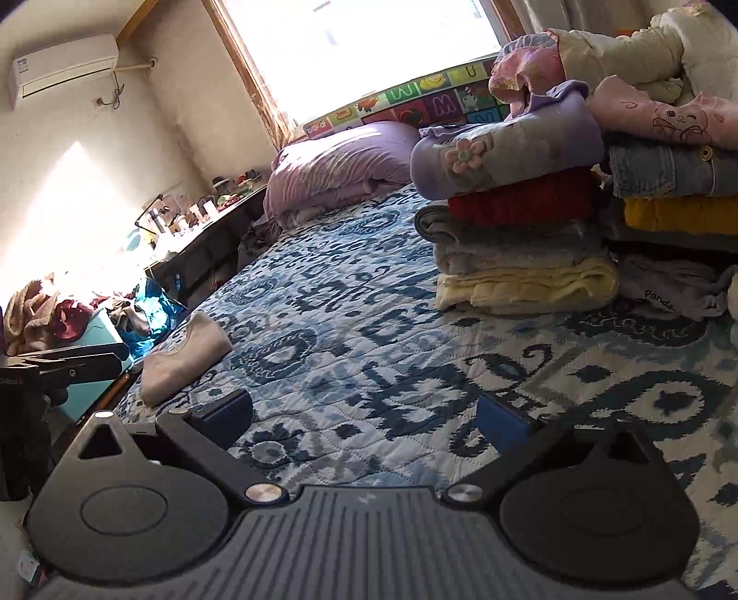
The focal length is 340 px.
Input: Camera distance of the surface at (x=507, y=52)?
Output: 60.5 centimeters.
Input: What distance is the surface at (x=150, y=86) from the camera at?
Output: 176.2 centimeters.
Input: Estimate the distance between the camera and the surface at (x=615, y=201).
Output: 29.0 centimeters.
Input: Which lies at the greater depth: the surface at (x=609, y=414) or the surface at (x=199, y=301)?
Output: The surface at (x=199, y=301).
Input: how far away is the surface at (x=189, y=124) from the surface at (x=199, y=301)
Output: 128.5 centimeters.
